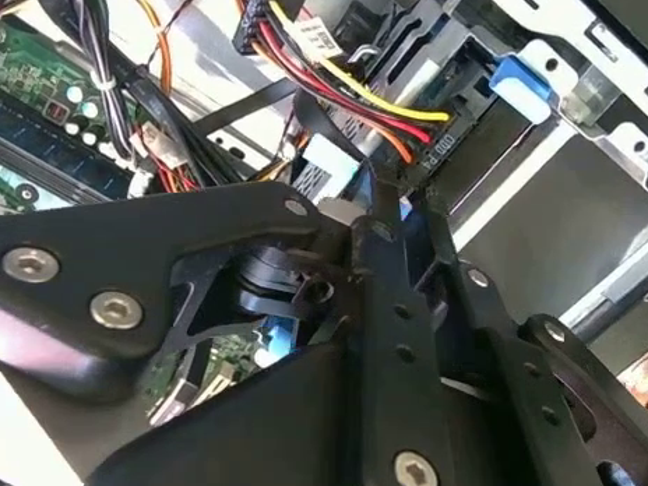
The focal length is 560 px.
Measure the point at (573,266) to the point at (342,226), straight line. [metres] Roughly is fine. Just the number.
0.12

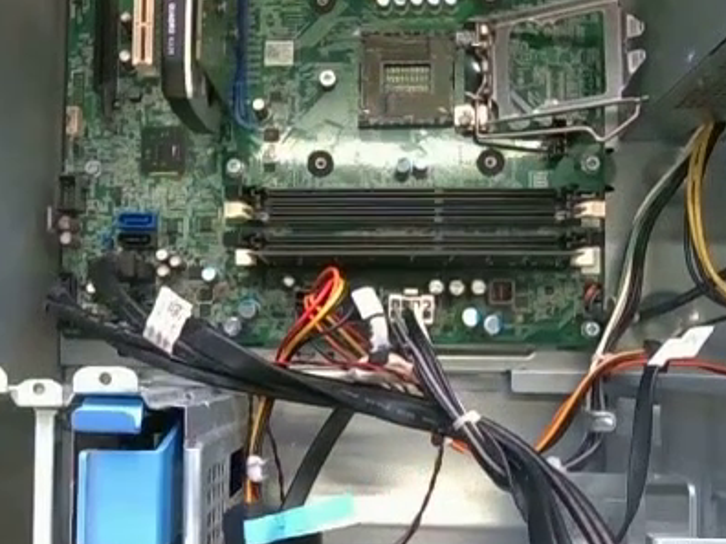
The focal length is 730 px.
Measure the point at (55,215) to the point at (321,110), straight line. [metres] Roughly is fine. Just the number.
0.13

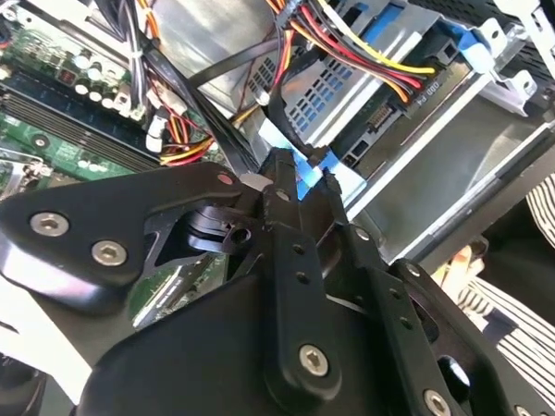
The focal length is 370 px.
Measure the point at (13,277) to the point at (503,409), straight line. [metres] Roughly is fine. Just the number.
0.10

